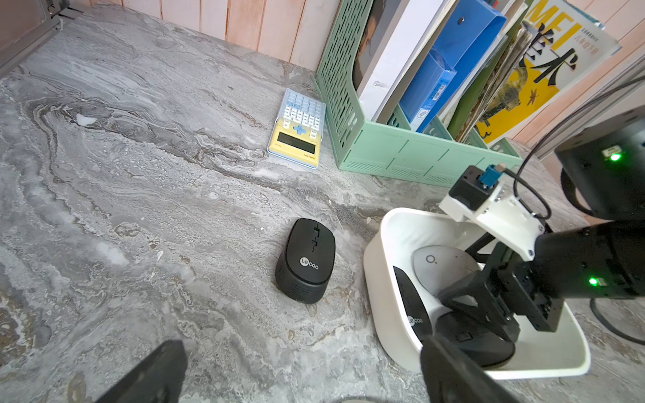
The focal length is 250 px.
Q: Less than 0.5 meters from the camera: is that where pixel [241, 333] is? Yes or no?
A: yes
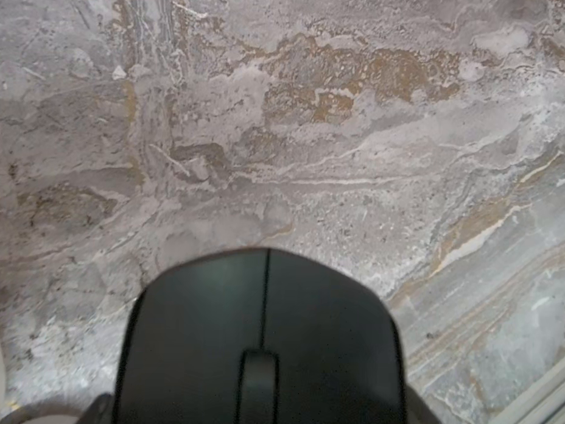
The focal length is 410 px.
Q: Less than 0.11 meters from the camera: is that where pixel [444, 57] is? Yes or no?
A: no
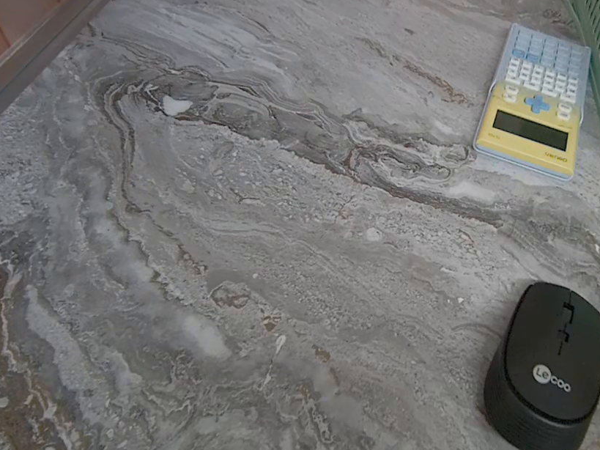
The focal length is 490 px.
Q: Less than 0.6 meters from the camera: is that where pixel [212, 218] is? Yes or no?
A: yes
